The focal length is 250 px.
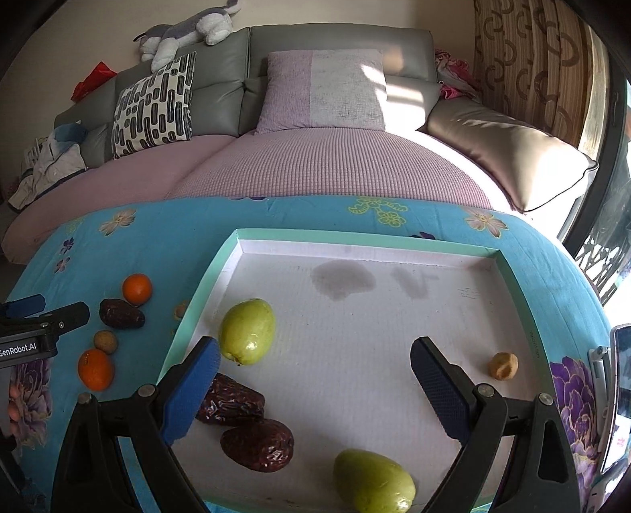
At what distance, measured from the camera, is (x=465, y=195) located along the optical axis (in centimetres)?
39.6

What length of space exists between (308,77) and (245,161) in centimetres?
39.7

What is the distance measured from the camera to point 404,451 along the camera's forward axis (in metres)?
0.116

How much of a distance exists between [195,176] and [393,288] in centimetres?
45.6

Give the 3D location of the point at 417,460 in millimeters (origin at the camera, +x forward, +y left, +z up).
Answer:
(109, -68, -132)

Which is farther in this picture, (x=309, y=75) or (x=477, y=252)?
(x=309, y=75)

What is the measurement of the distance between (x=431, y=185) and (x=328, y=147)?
0.756 ft

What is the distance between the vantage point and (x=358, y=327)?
0.628ft

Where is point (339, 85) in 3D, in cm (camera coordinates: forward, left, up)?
(59.6, -7.2, 50.6)

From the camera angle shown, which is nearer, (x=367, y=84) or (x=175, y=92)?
(x=367, y=84)

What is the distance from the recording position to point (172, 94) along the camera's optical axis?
64.1cm

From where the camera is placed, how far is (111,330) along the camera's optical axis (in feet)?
0.601

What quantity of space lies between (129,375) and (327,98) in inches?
29.25

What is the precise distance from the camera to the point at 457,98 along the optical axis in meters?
0.703

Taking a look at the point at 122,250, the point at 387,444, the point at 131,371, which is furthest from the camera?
the point at 122,250

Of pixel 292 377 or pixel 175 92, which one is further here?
pixel 175 92

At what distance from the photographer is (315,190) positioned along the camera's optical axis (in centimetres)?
39.1

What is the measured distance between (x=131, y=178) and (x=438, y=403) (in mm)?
736

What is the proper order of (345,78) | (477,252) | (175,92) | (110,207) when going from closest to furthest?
1. (477,252)
2. (110,207)
3. (345,78)
4. (175,92)

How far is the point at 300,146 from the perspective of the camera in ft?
1.671

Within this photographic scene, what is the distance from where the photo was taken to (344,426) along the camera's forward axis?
13.3 centimetres

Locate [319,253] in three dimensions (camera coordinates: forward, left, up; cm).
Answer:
(25.1, -0.4, 0.3)

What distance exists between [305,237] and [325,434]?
0.578ft
